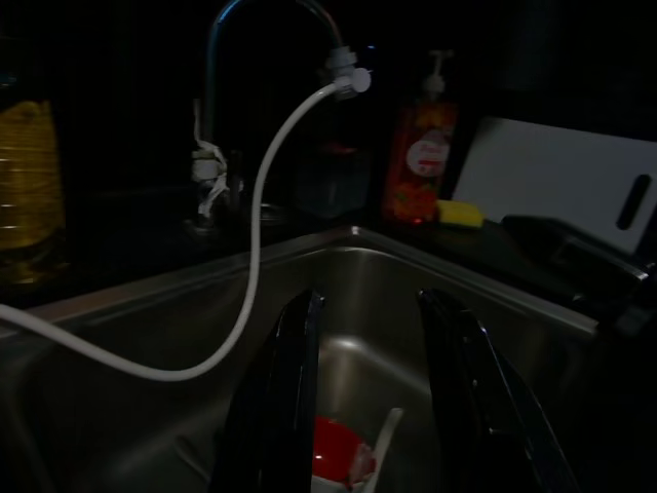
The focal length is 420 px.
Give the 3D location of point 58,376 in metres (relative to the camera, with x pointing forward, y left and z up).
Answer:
(0.349, 0.233, -0.111)

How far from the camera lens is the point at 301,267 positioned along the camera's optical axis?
59.0cm

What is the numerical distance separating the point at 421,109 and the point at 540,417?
615 millimetres

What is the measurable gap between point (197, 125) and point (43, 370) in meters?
0.289

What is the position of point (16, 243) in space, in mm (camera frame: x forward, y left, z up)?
(363, 278, 1)

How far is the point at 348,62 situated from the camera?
488 millimetres

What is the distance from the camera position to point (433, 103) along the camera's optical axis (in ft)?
2.085

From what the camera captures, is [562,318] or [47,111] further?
[562,318]

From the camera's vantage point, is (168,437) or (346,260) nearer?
(168,437)

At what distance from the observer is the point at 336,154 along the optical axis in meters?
0.625

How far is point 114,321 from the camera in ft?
1.304

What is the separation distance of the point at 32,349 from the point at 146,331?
108mm

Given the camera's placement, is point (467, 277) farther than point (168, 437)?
Yes

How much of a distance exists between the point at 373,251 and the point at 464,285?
0.475 feet

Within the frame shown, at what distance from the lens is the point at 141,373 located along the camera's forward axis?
1.269ft

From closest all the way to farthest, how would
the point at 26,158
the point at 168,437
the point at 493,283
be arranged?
the point at 26,158, the point at 168,437, the point at 493,283

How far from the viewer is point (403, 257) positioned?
633 millimetres

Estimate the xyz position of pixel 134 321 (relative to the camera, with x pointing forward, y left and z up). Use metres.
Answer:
(0.415, 0.198, -0.077)

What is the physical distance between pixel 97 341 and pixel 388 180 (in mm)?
474

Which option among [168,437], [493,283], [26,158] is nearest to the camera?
[26,158]

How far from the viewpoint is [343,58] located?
486mm

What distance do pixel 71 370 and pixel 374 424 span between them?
37.9 centimetres

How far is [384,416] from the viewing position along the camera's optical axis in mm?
576
